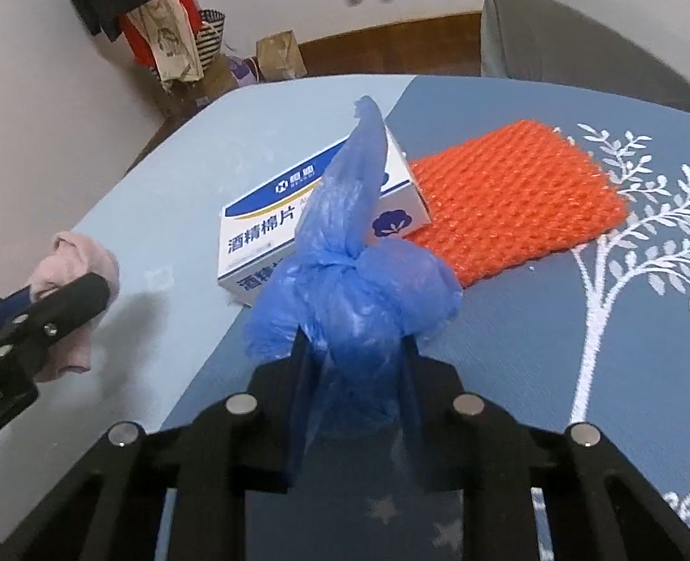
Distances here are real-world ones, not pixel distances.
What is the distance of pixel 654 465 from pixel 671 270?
0.100 metres

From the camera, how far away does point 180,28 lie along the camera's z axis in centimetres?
104.9

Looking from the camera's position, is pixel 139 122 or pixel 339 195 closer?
pixel 339 195

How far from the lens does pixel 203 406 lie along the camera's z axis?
0.173 m

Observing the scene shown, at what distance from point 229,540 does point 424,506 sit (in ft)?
0.318

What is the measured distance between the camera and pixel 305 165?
0.193 meters

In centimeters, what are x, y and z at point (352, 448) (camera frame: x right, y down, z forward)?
(0.3, 6.7, 14.4)

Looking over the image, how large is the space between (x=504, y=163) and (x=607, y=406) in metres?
0.134

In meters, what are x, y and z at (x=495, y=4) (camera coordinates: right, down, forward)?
(0.568, -1.020, 1.108)

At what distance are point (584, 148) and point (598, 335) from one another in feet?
0.468

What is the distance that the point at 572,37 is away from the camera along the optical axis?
0.684 m

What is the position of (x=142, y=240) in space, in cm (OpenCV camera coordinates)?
(-16.1, -2.8, 27.9)

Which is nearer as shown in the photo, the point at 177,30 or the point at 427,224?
the point at 427,224

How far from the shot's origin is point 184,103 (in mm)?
1285

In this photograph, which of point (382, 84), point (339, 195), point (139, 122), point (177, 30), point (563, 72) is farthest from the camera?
point (139, 122)

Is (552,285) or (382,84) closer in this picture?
(552,285)

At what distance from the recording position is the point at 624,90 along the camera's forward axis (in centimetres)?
54.7

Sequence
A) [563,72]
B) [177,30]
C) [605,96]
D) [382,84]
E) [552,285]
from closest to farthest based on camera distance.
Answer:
1. [552,285]
2. [605,96]
3. [382,84]
4. [563,72]
5. [177,30]

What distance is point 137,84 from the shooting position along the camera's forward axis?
129.7 cm

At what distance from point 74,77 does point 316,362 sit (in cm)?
144.0

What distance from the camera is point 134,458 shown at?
2.44 inches

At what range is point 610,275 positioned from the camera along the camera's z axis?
15.6 cm

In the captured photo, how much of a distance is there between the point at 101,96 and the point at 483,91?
140.3cm
